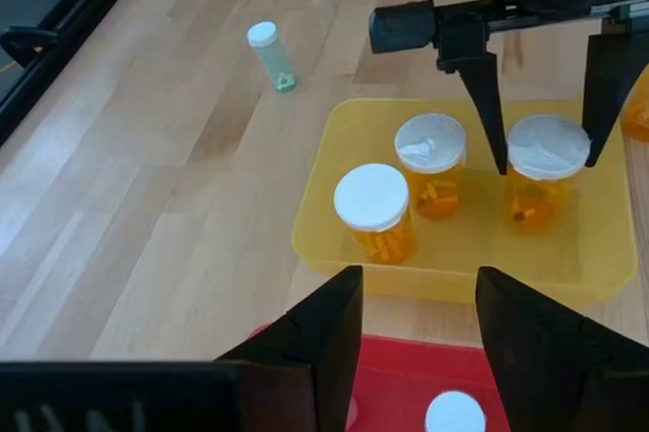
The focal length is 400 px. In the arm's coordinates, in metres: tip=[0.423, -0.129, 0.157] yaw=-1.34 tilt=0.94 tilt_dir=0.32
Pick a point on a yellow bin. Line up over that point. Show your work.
Yellow bin: pixel (574, 261)
Where the gripper would land: (433, 398)
Offset right in the picture ≈ 0.101 m
Offset up in the picture ≈ 0.082 m
Picture right, in the arm's axes = (cos(yaw), sin(yaw)) = (cos(-1.34), sin(-1.34)) = (0.229, -0.973)
Picture up, in the arm's axes = (-sin(yaw), cos(yaw)) = (0.973, 0.229)
Move = offset right × picture right + offset up × picture up = 0.101 × (0.229, -0.973) + 0.082 × (0.973, 0.229) = (0.103, -0.079) m
New position = tip + move = (0.423, -0.129) + (0.103, -0.079) = (0.526, -0.208) m
Length of the move = √(0.103² + (-0.079)²) = 0.130 m
Lined up before the move (within 0.02 m)? 0.130 ≥ 0.02, so no
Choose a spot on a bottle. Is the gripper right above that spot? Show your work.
Bottle: pixel (262, 33)
Where the gripper would land: (433, 398)
Offset right in the picture ≈ -0.128 m
Offset up in the picture ≈ 0.290 m
Picture right, in the arm's axes = (cos(yaw), sin(yaw)) = (cos(-1.34), sin(-1.34)) = (0.229, -0.973)
Picture up, in the arm's axes = (-sin(yaw), cos(yaw)) = (0.973, 0.229)
Move = offset right × picture right + offset up × picture up = -0.128 × (0.229, -0.973) + 0.290 × (0.973, 0.229) = (0.253, 0.191) m
New position = tip + move = (0.423, -0.129) + (0.253, 0.191) = (0.676, 0.062) m
Length of the move = √(0.253² + 0.191²) = 0.317 m
Lined up (within 0.02 m)? 0.317 ≥ 0.02, so no
